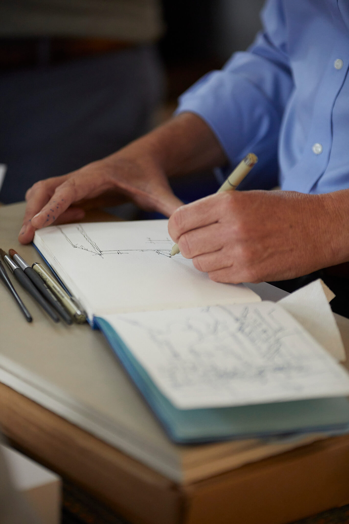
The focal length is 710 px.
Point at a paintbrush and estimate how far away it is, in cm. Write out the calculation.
Pixel: (40, 285)
Edges: (10, 249), (71, 323)
Apparent size = sqrt((71 - 10)**2 + (323 - 249)**2) = 96 px
Physical size ~ 8.3 cm
Depth = focal length * physical size / apparent size = 710 * 8.3 / 96 = 61.4 cm
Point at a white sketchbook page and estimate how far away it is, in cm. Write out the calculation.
Pixel: (130, 269)
Edges: (34, 242), (258, 300)
Apparent size = sqrt((258 - 34)**2 + (300 - 242)**2) = 231 px
Physical size ~ 20.6 cm
Depth = focal length * physical size / apparent size = 710 * 20.6 / 231 = 63.3 cm
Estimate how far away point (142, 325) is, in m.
0.538
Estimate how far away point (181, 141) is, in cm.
91.1
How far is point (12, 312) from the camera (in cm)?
58.6
